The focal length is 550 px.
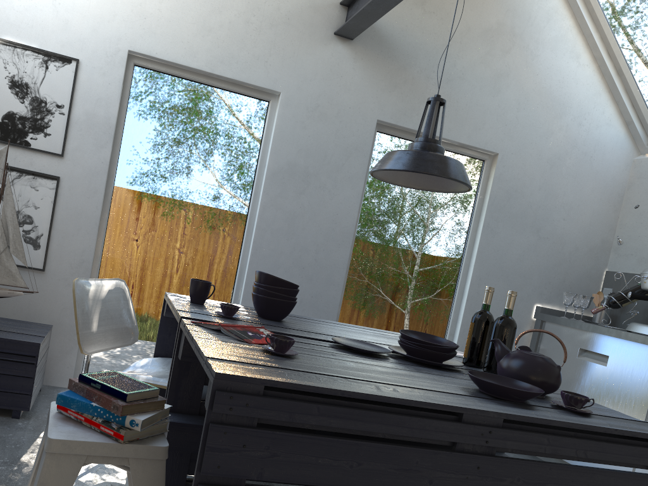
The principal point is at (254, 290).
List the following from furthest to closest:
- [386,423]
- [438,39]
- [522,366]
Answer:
1. [438,39]
2. [522,366]
3. [386,423]

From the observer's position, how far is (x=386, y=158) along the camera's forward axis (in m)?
2.30

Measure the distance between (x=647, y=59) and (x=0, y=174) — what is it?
14.2 feet

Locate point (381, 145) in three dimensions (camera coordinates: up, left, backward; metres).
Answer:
(1.02, -0.89, -3.88)

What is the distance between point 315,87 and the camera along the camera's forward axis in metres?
3.64

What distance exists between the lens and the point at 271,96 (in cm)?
364

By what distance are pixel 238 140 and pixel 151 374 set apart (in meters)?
1.84

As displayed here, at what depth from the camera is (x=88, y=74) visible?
331cm

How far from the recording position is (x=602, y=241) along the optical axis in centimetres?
431

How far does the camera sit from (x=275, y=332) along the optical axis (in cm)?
219

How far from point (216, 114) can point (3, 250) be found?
1595mm

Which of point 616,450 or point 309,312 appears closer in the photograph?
point 616,450

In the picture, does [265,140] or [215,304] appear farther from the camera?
[265,140]

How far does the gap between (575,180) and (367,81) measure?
1.81 meters

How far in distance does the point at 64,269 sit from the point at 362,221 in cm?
204

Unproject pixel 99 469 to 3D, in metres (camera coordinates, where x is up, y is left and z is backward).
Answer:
(-0.80, 0.70, -2.46)

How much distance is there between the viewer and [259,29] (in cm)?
352

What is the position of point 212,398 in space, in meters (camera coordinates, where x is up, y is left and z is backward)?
(-0.26, 0.10, -1.32)

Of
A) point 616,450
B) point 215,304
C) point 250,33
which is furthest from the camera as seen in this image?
point 250,33

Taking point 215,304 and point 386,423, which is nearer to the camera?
point 386,423

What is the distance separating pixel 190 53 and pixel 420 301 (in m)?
2.33

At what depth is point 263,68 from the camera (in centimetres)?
355

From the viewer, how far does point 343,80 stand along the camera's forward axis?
368 cm
